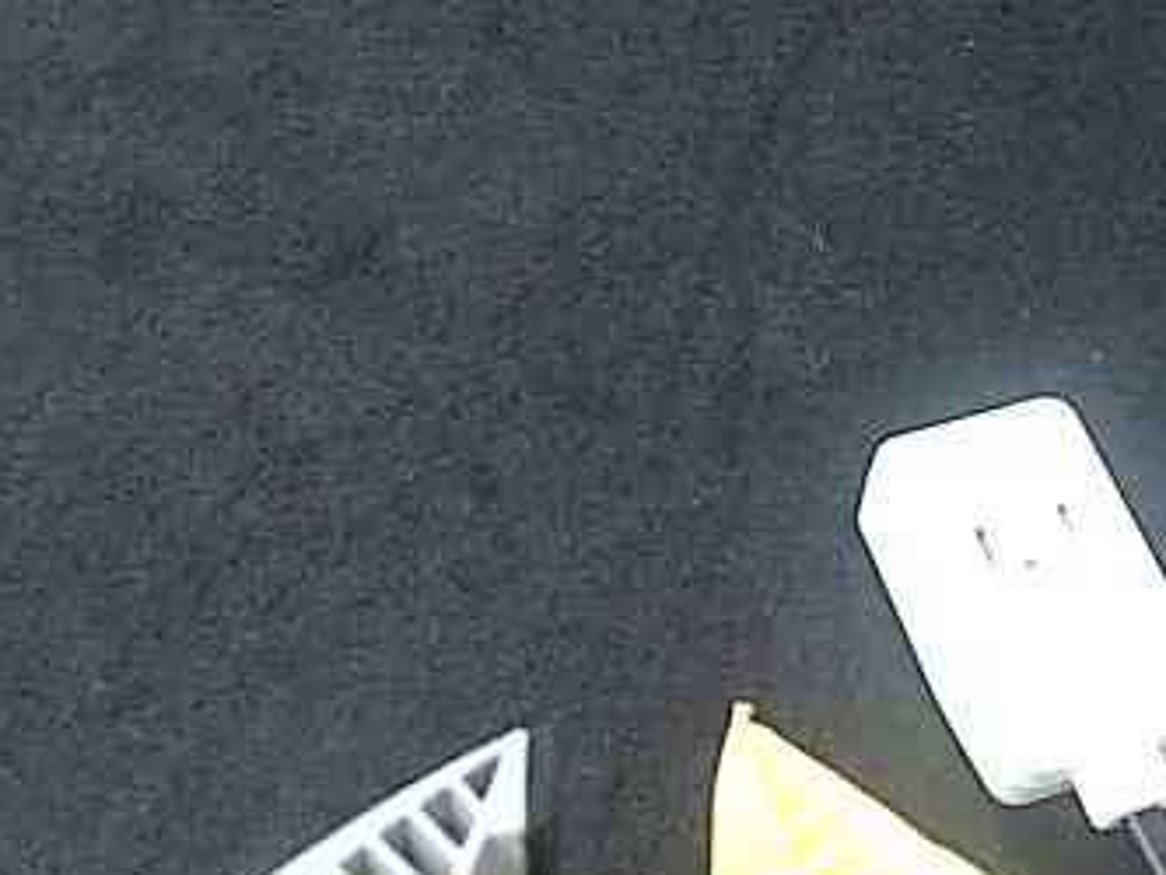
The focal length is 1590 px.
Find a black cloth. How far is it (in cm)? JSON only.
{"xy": [264, 236], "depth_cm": 25.2}
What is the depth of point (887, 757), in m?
0.21
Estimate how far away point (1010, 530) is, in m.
0.21
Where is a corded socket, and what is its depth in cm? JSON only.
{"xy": [1027, 586], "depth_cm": 20.4}
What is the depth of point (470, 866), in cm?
11.4
